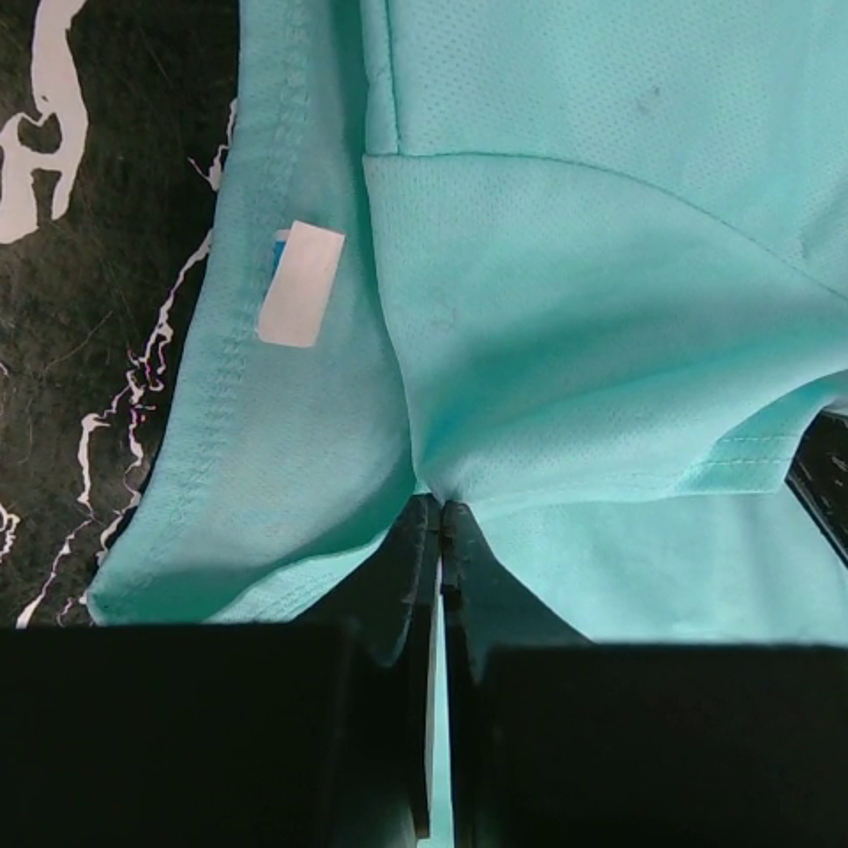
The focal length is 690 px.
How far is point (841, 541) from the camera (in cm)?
18.1
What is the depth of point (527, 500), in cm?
16.9
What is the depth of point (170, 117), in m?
0.128
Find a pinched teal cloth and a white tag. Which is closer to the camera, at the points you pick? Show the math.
Pinched teal cloth: pixel (654, 230), depth ≈ 16.9 cm
White tag: pixel (297, 299), depth ≈ 14.7 cm
Comparison: 14.7 < 16.9
Closer: white tag
